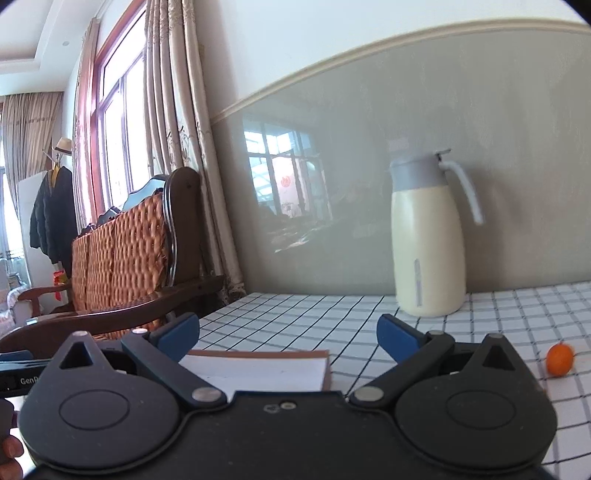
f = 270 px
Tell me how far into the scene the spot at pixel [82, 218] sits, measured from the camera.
1.588 metres.

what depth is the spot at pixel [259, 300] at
0.698 metres.

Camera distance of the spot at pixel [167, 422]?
0.044 metres.

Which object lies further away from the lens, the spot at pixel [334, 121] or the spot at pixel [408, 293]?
The spot at pixel [334, 121].

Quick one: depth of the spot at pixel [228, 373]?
0.347 metres.

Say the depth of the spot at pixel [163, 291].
0.656 metres.

